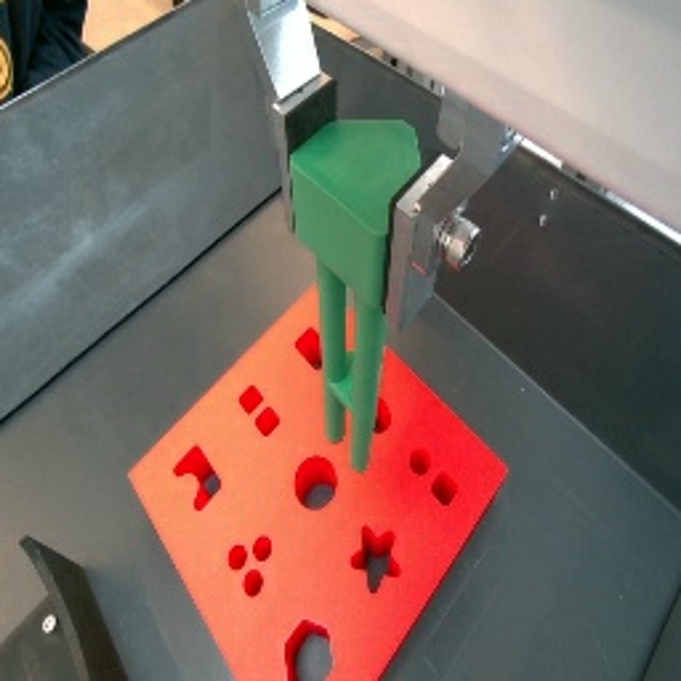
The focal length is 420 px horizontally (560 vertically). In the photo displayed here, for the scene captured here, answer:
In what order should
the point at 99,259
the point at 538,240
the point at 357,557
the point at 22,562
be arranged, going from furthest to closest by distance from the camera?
the point at 99,259 → the point at 22,562 → the point at 538,240 → the point at 357,557

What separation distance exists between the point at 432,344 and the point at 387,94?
200 millimetres

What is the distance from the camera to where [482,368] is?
0.435m

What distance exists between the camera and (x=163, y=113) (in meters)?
0.511

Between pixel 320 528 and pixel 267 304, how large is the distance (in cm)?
22.9

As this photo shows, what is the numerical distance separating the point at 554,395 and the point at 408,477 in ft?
0.593

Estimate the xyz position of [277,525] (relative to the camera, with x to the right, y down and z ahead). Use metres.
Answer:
(-0.044, 0.110, 0.328)

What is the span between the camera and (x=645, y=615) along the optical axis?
328 mm

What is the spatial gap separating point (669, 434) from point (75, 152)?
2.053ft

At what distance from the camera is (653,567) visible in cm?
34.2

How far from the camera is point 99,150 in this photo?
48.2cm

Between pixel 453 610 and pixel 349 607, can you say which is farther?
pixel 453 610

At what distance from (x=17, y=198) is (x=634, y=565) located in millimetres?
658

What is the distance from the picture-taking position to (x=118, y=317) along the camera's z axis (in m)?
0.490

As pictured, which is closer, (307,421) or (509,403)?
(307,421)

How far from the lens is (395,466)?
34.4 cm

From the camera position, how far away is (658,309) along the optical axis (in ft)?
0.983

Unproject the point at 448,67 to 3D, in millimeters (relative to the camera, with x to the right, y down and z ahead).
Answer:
(22, -40, 80)

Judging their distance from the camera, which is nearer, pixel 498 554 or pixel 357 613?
pixel 357 613

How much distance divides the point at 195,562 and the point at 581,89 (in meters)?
0.334

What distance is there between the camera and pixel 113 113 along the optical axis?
1.598ft

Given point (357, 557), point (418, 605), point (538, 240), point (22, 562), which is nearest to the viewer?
point (418, 605)

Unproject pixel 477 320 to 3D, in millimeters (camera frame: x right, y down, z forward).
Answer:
(157, -16, 450)
